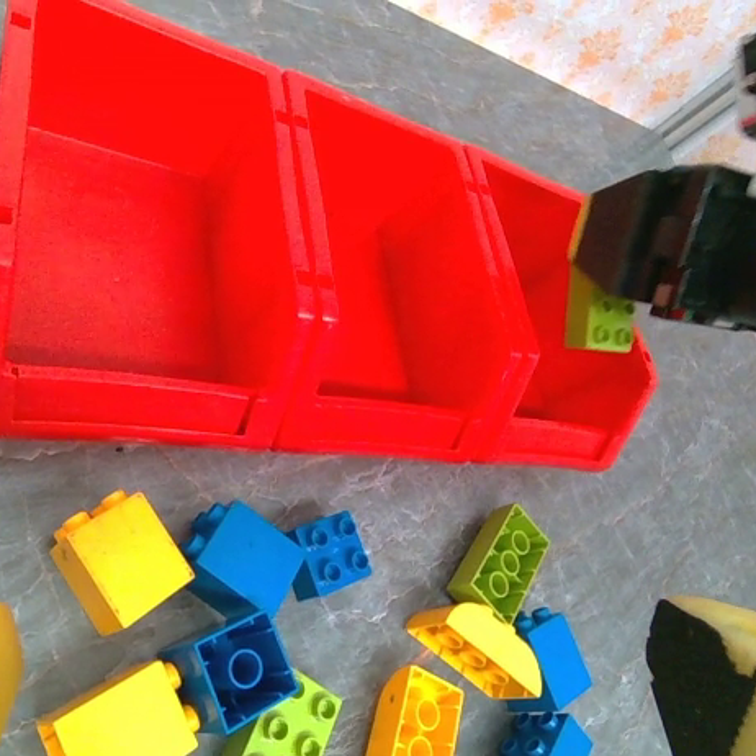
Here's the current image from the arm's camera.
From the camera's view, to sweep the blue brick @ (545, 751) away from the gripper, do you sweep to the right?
Yes
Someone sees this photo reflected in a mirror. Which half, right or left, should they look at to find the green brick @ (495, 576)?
Left
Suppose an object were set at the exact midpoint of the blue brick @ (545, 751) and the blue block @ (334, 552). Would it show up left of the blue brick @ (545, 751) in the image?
Yes
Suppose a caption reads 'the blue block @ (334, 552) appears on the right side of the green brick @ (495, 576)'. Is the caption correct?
No
